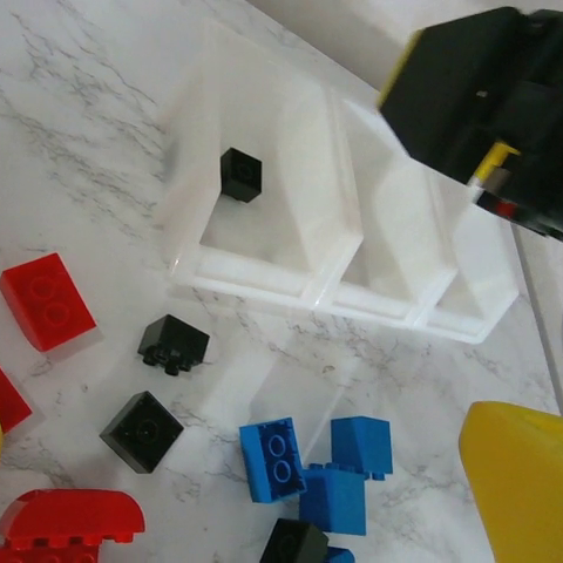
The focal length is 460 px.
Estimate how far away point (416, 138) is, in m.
0.186
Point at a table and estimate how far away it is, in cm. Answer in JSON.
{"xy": [4, 141], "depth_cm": 28.7}
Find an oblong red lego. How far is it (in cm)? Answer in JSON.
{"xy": [47, 302], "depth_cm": 24.7}
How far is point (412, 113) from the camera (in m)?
0.190
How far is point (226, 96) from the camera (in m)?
0.375
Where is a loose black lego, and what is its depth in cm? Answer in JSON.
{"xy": [141, 431], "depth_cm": 25.3}
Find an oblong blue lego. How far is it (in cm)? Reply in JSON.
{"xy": [273, 460], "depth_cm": 29.9}
